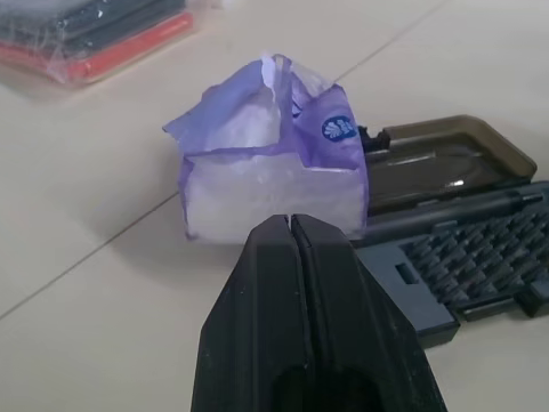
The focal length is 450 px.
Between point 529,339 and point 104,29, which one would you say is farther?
point 104,29

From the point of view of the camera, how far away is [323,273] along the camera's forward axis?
0.071 metres

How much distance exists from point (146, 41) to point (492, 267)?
379 mm

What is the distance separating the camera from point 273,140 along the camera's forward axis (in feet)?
0.782

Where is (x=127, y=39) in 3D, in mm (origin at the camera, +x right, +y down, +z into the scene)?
(-145, -165, 431)

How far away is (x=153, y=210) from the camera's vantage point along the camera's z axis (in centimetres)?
29.2

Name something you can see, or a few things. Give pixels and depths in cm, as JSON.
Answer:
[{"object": "packet", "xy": [272, 158], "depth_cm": 21.6}]

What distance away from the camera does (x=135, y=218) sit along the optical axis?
286mm

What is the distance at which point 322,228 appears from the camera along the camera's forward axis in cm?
8.4

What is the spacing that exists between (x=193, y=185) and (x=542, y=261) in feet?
0.611

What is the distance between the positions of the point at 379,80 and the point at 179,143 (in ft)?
0.809

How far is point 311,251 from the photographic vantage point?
2.97 inches

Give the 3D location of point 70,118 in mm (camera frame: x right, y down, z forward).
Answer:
(-181, -78, 386)

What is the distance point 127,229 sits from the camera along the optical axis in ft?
0.916

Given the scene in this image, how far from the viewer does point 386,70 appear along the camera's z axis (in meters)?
0.436

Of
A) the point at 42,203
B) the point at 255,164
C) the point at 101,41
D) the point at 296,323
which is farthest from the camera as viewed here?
the point at 101,41

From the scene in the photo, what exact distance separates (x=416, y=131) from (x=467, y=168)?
50 millimetres

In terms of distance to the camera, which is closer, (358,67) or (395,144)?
(395,144)
